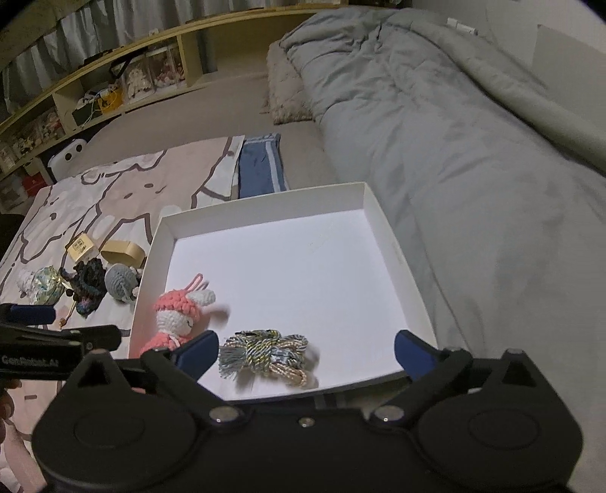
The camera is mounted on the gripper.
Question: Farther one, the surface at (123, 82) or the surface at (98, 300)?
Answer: The surface at (123, 82).

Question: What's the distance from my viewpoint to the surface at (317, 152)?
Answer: 0.592 metres.

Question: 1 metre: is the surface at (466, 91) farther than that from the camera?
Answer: Nope.

